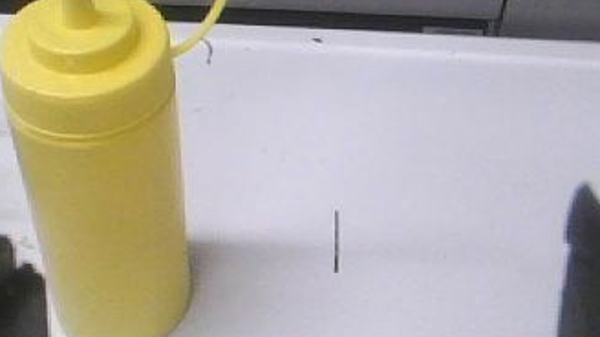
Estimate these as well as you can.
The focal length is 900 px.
### Determine if the end effector, advanced 0.4 metres along its pointing direction, would still be short of the yellow bottle.
no

### Quick one: lateral offset from the jaws to the yellow bottle? No need to be exact. Tell me briefly.
About 0.07 metres left, I think.

